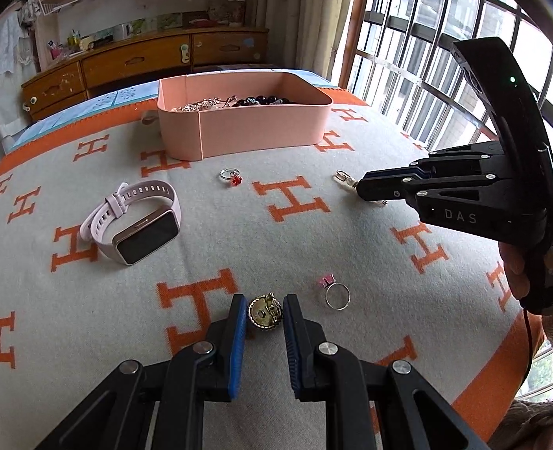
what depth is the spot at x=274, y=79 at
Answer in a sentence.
That's 29.0cm.
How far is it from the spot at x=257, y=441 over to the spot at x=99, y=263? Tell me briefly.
14.4cm
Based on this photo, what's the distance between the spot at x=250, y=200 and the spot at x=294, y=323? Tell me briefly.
Looks like 10.8cm.
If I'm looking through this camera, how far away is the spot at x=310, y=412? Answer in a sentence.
It's about 9.3cm away.
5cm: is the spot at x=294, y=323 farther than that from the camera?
Yes.
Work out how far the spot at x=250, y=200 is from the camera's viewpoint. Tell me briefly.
17.9cm from the camera.
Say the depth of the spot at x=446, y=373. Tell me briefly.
10.8cm.
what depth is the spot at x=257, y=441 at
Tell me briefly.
8.1cm from the camera.
